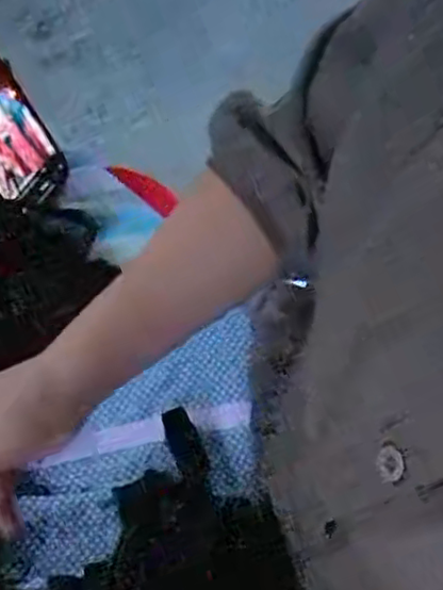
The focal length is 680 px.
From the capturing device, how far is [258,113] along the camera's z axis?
37.6 centimetres

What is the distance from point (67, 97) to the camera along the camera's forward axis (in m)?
0.577

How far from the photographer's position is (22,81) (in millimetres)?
552

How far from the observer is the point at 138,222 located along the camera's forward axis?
0.596 metres

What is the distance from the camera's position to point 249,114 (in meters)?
0.379

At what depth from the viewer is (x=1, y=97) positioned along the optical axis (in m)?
0.537

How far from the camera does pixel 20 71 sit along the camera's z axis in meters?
0.549

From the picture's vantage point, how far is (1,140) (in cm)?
53.9
